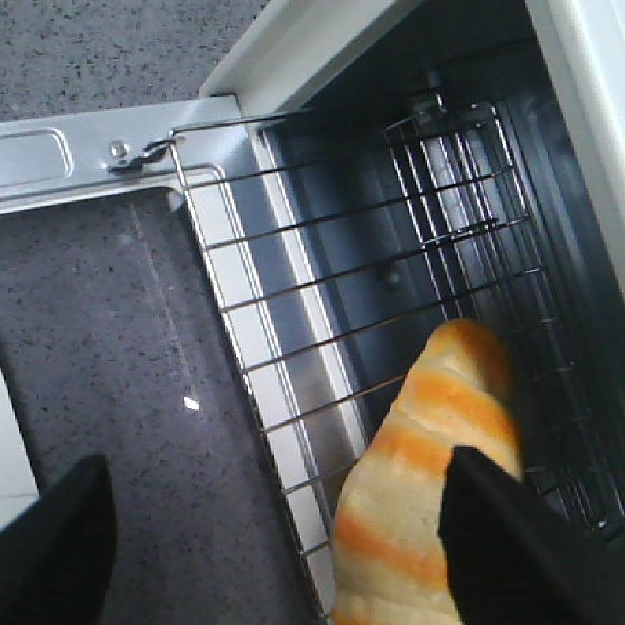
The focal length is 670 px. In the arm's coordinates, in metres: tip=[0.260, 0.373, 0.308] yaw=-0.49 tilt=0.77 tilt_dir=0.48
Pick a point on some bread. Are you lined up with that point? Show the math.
Bread: pixel (394, 614)
Going straight down, the gripper lands at: (89, 503)
Offset right in the picture ~ 0.082 m
Offset up in the picture ~ -0.037 m
Picture right, in the arm's axes = (cos(yaw), sin(yaw)) = (cos(-0.49), sin(-0.49)) = (0.882, -0.471)
Picture up, in the arm's axes = (-sin(yaw), cos(yaw)) = (0.471, 0.882)
Move = offset right * picture right + offset up * picture up = 0.082 * (0.882, -0.471) + (-0.037) * (0.471, 0.882) = (0.055, -0.071) m
Target = tip + move = (0.260, 0.373) + (0.055, -0.071) = (0.315, 0.302) m
Length of the move = sqrt(0.055**2 + (-0.071)**2) = 0.090 m
Lined up (within 0.02 m)? 0.090 >= 0.02, so no
